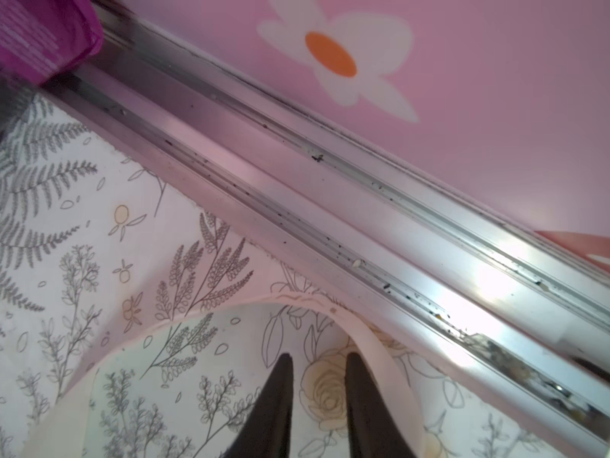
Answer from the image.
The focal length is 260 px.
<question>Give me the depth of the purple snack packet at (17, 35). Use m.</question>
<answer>0.128 m.</answer>
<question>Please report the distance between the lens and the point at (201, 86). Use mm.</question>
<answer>163 mm.</answer>
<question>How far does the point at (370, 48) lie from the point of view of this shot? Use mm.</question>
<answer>69 mm.</answer>
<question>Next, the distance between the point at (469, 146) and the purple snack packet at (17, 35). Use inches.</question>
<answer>8.2 in.</answer>
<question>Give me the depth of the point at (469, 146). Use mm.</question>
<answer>85 mm.</answer>
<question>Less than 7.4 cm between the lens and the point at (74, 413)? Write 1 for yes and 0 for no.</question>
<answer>0</answer>
